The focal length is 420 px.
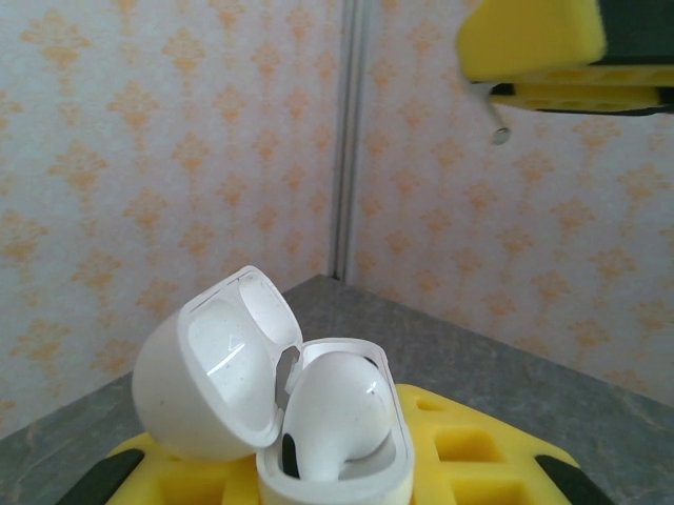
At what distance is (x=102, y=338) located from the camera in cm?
52.2

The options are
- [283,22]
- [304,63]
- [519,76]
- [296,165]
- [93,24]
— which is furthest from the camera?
[296,165]

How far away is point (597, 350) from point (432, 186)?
0.382 metres

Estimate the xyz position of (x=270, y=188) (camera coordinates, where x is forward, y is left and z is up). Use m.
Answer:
(0.697, 0.104, 0.109)

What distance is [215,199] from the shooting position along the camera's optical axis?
610mm

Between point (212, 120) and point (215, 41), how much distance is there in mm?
100

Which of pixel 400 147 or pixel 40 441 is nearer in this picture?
pixel 40 441

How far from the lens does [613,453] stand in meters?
0.485

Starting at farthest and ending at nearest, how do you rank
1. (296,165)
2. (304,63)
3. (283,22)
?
(296,165) > (304,63) > (283,22)

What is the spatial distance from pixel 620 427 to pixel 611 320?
0.176 metres

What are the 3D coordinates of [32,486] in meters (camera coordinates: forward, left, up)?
(0.406, 0.296, -0.230)

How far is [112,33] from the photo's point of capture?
0.436 metres

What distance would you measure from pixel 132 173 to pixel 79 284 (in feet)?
0.476

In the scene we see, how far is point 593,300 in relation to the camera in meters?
0.644

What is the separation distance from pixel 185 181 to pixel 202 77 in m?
0.138

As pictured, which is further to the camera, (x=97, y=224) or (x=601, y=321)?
(x=601, y=321)

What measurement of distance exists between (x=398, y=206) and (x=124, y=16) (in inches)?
20.87

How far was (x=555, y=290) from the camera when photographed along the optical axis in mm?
674

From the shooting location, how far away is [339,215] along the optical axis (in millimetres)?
857

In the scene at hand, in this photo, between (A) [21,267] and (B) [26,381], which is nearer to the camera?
(A) [21,267]

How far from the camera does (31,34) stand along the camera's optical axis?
15.03 inches

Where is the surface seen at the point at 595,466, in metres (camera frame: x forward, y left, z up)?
(0.467, -0.300, -0.243)

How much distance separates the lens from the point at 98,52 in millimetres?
430
